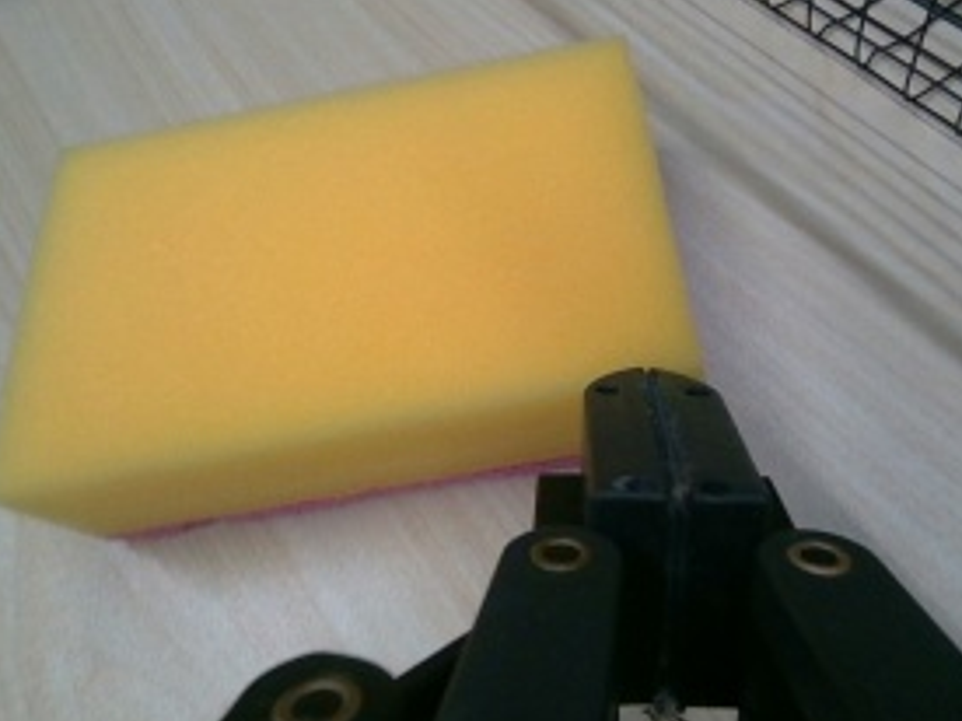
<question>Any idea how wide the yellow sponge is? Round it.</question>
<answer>approx. 7cm</answer>
